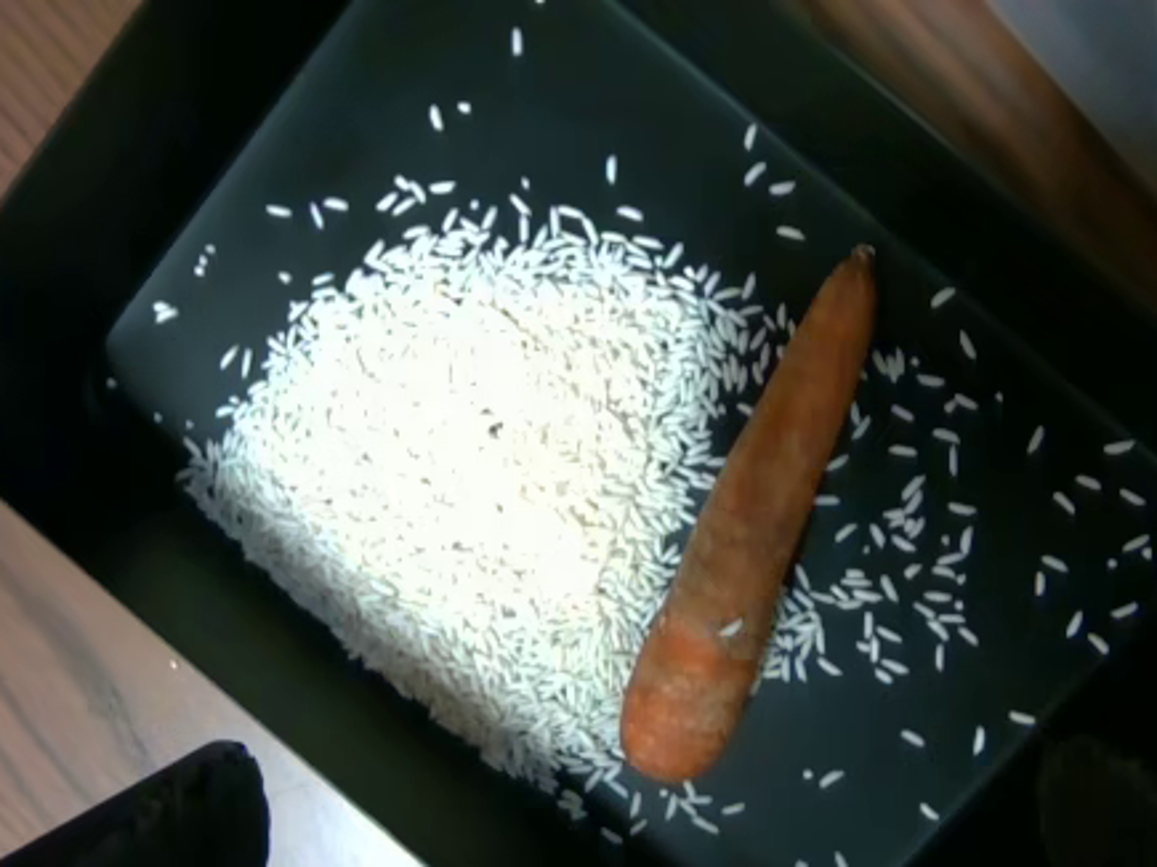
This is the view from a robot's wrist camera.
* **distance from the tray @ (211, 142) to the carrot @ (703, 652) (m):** 0.174
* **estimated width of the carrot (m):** 0.023
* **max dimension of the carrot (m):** 0.130
